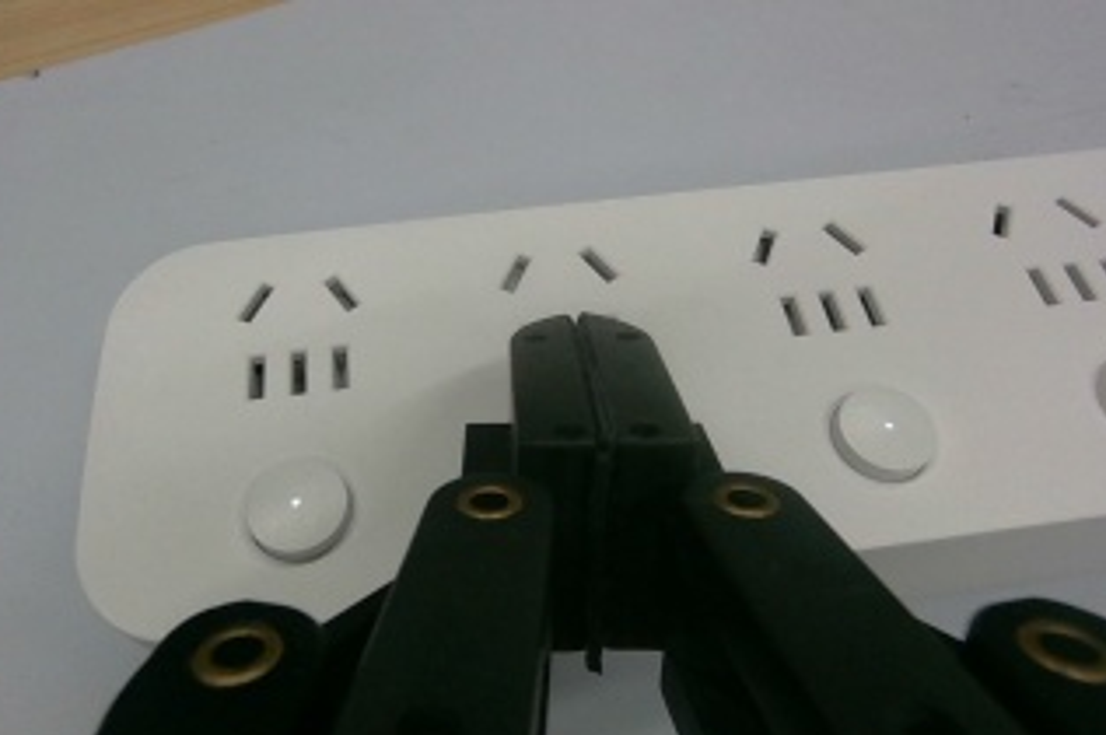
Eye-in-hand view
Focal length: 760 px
Edge to edge, the round buttons seen at x=302, y=509 spans 14 mm.
